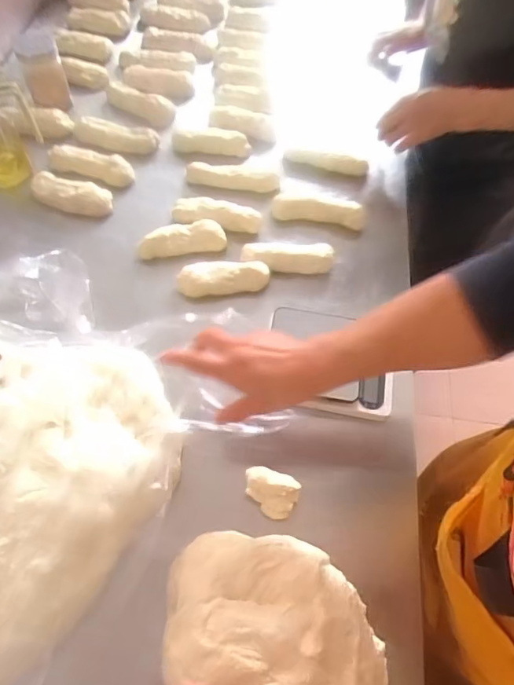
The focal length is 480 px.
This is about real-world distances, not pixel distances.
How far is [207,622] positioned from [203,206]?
56.2 cm

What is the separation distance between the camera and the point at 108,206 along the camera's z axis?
0.766 m

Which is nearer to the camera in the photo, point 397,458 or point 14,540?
point 14,540

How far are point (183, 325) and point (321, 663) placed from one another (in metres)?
0.389

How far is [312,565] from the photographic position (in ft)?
1.589

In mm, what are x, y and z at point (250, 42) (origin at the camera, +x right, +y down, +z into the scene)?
(-14, -625, 993)

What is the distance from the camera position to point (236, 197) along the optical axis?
812 millimetres

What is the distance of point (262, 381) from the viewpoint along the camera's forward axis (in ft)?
1.574

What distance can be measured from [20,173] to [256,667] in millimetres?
784

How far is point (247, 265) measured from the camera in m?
0.694

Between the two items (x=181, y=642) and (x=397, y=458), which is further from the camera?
(x=397, y=458)

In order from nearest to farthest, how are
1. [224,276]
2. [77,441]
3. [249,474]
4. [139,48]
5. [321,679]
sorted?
[321,679] → [77,441] → [249,474] → [224,276] → [139,48]

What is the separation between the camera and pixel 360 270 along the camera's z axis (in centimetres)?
79.1

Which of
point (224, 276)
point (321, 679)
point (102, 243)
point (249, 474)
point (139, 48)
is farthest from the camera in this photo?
point (139, 48)

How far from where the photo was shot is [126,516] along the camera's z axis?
49.7 centimetres

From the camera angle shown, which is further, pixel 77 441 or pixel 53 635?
pixel 77 441

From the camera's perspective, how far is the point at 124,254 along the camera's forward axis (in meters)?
0.772

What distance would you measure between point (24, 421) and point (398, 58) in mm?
1006

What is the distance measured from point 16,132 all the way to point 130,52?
35.5 cm

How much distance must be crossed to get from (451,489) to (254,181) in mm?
547

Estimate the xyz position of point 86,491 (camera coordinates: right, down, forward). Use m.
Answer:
(-0.173, 0.152, 0.486)

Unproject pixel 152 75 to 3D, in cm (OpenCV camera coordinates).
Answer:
(-20.2, -51.8, 92.7)

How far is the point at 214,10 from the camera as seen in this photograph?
3.448ft
